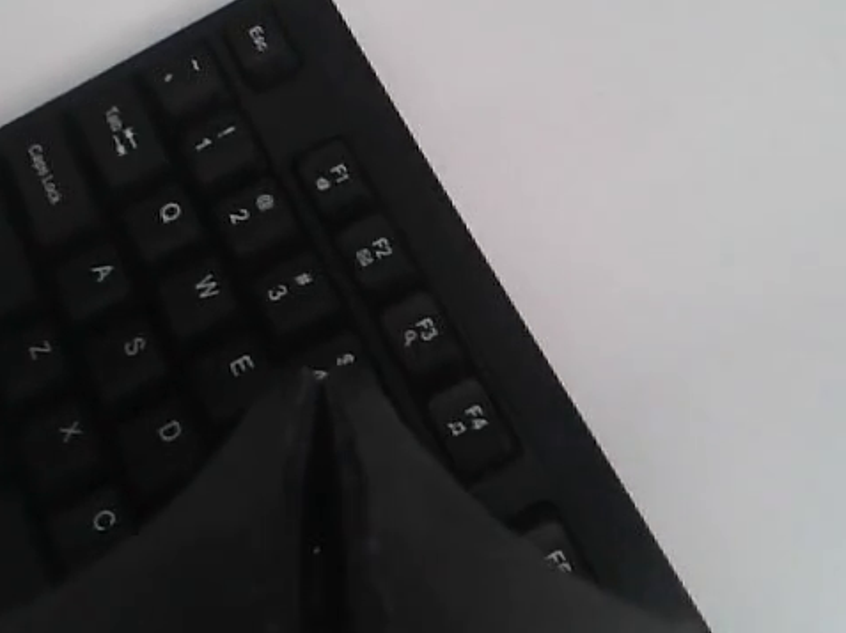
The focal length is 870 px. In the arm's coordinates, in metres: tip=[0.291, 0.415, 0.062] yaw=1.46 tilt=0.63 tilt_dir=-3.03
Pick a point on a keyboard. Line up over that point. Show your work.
Keyboard: pixel (62, 309)
Spot straight below the gripper: (361, 472)
Gap right in the image ≈ -0.065 m
Gap up in the image ≈ 0.034 m
Image right, in the arm's axes = (cos(yaw), sin(yaw)) = (cos(1.46), sin(1.46)) = (0.111, 0.994)
Image up, in the arm's axes = (-sin(yaw), cos(yaw)) = (-0.994, 0.111)
Move = gap right × image right + gap up × image up = -0.065 × (0.111, 0.994) + 0.034 × (-0.994, 0.111) = (-0.041, -0.061) m
New position = tip + move = (0.291, 0.415) + (-0.041, -0.061) = (0.250, 0.354) m
Length of the move = √((-0.041)² + (-0.061)²) = 0.073 m
Lined up to begin with (within 0.02 m)? 0.073 ≥ 0.02, so no
